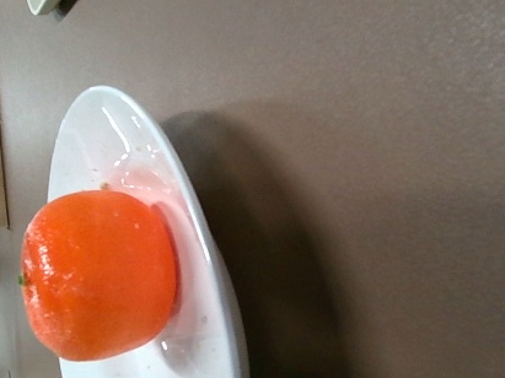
### Can the hand, opened 3.5 cm, get around the orange at <97, 257>?
no

### From this vantage point, how far off is the orange at <97, 257>? Answer in a sentence.
The range from the camera to the orange at <97, 257> is 18.9 cm.

